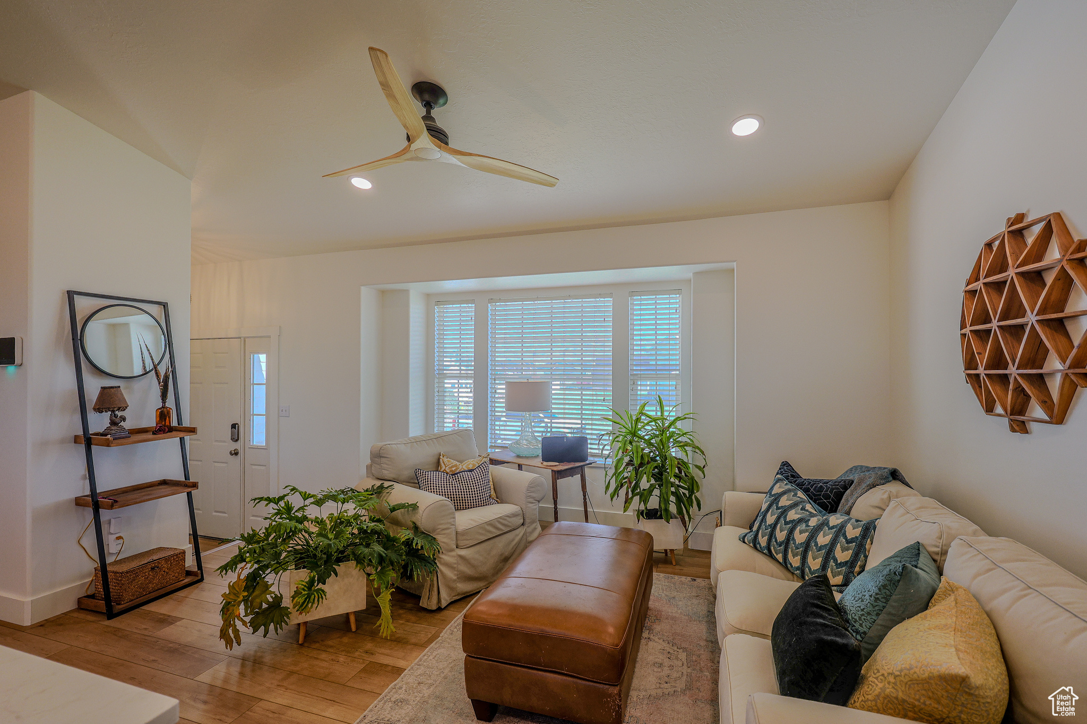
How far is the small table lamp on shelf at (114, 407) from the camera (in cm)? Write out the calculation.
Opposite edges: (110, 385), (113, 438)
Real size ≈ 29.7 cm
Size in pixels = √((113 − 110)² + (438 − 385)²) = 53 px
Focal length ≈ 500 px
Depth = focal length × real size / size in pixels = 500 × 29.7 / 53 = 280.2 cm
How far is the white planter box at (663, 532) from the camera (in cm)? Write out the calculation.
Opposite edges: (636, 527), (683, 527)
Real size ≈ 33.3 cm
Size in pixels = 683 − 636 = 47 px
Depth = focal length × real size / size in pixels = 500 × 33.3 / 47 = 354.3 cm
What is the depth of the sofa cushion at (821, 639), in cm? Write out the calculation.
Opposite edges: (817, 574), (840, 705)
Real size ≈ 33.1 cm
Size in pixels = √((840 − 817)² + (705 − 574)²) = 133 px
Depth = focal length × real size / size in pixels = 500 × 33.1 / 133 = 124.4 cm
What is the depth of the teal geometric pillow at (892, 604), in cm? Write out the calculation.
Opposite edges: (850, 630), (932, 558)
Real size ≈ 30.6 cm
Size in pixels = √((932 − 850)² + (630 − 558)²) = 109 px
Depth = focal length × real size / size in pixels = 500 × 30.6 / 109 = 140.4 cm
